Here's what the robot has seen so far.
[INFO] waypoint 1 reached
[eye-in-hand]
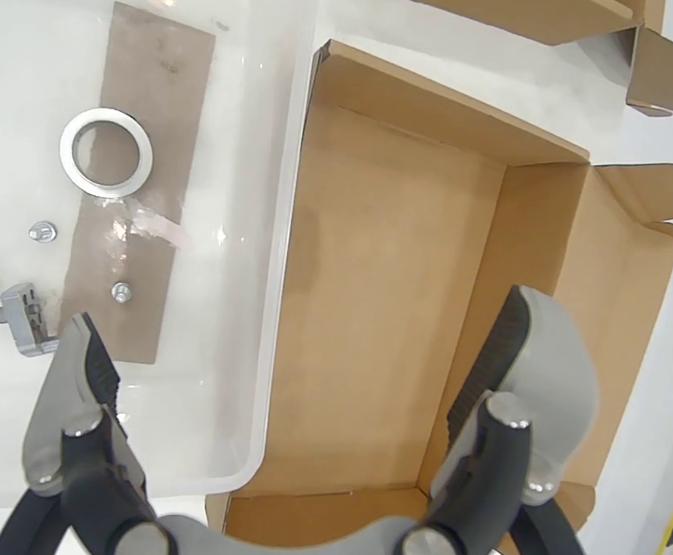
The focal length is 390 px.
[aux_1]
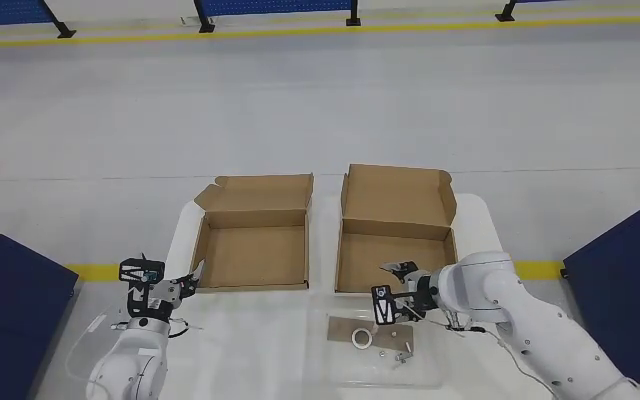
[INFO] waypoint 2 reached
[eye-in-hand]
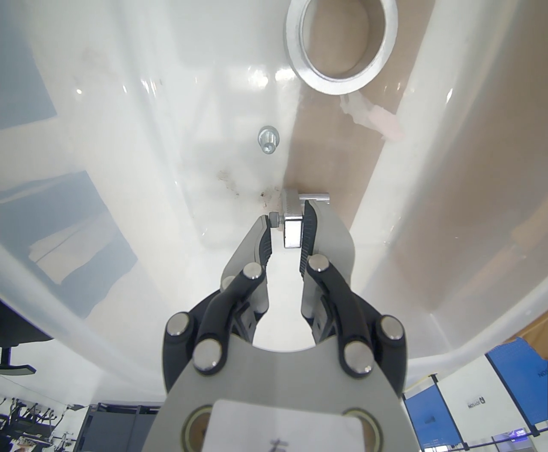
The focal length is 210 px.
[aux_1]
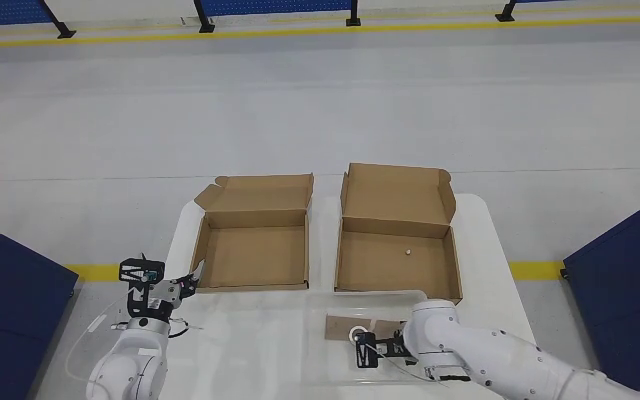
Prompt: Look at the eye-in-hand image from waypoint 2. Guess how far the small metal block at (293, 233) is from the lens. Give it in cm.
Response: Around 13 centimetres

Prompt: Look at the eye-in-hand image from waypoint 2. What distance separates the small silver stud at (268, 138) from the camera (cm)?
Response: Around 13 centimetres

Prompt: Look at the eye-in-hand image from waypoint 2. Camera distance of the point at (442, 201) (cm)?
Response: Around 15 centimetres

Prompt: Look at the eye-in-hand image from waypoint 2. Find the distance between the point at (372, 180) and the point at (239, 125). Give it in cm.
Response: Around 10 centimetres

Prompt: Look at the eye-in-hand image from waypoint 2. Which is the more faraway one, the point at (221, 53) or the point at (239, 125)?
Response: The point at (239, 125)

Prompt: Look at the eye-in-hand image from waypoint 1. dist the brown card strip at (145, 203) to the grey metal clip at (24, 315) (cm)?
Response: Around 10 centimetres

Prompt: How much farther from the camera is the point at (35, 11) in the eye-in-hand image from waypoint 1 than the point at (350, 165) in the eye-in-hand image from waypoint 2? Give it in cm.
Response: 5 centimetres

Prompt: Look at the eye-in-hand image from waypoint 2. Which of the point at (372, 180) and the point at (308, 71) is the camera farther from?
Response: The point at (372, 180)

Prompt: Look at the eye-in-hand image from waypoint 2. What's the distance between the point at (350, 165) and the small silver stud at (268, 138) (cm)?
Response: Around 6 centimetres

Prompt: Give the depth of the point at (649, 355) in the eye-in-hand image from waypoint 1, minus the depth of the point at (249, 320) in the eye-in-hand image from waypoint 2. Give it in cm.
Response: 189 centimetres

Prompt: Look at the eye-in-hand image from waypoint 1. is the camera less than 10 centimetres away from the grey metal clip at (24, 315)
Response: No

